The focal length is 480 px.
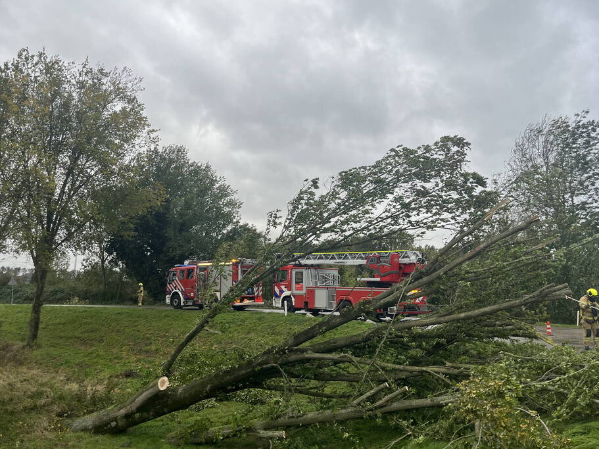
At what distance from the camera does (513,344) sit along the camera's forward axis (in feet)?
20.1

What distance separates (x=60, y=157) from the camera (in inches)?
675

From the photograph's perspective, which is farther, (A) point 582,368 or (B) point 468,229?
(B) point 468,229

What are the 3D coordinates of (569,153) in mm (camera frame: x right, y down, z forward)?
(11916, -3130, 21197)

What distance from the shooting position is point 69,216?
16.9 m

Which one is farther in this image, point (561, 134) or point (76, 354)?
point (561, 134)

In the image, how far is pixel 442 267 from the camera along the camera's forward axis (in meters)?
6.42

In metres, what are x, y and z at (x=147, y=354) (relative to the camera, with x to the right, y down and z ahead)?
(-4.93, 4.21, 15.45)

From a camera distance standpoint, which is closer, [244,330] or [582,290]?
[244,330]

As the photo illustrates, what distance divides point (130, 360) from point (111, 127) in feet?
28.4

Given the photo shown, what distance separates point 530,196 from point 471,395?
3863mm

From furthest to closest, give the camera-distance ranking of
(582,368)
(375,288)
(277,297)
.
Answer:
(277,297) → (375,288) → (582,368)

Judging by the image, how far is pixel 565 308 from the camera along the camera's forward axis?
19591mm

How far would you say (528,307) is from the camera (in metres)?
6.38

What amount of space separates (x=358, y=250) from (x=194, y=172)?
642 inches

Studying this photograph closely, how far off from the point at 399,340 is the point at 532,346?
64.7 inches

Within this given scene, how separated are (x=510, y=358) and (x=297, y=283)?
1280 centimetres

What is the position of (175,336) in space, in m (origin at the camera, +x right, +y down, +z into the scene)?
(-4.27, 3.84, 16.36)

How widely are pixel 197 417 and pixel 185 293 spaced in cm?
1426

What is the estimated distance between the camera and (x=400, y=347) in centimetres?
632

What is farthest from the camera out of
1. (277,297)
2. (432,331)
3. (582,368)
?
(277,297)

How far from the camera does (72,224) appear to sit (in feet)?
55.7

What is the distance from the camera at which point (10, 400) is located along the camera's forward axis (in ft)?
28.5
